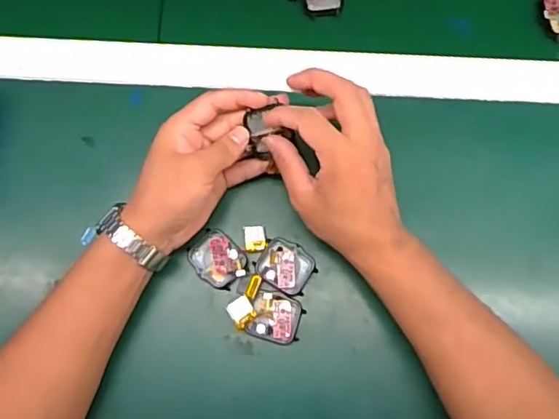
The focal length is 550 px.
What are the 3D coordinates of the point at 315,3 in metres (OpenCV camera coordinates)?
(0.033, -0.189, 0.501)

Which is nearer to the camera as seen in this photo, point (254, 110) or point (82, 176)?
point (254, 110)

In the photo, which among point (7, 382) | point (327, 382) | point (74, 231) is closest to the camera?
point (7, 382)

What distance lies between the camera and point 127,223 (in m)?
0.405

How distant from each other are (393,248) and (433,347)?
0.249 feet

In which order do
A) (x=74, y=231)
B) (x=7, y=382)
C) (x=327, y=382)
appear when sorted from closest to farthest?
(x=7, y=382), (x=327, y=382), (x=74, y=231)

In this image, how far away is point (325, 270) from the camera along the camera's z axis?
1.490ft

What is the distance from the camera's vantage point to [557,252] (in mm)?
460

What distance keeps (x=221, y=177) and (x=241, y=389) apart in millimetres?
172

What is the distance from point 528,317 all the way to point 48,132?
439mm

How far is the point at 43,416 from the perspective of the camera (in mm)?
385

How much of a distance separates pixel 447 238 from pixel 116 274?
0.882ft

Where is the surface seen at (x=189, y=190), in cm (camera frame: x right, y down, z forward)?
(-6.6, -1.4, 39.8)

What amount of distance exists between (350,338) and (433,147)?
0.594 feet

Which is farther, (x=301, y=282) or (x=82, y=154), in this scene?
(x=82, y=154)

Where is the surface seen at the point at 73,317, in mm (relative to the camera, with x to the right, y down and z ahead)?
(-149, 79, 397)

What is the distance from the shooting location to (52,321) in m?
0.395

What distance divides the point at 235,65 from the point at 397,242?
0.917 feet

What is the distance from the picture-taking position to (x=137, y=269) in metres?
0.414

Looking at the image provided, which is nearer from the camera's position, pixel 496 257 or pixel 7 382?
pixel 7 382

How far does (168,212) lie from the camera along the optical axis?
15.85 inches

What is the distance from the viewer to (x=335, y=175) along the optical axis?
38.0 centimetres

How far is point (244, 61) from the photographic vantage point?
1.890ft
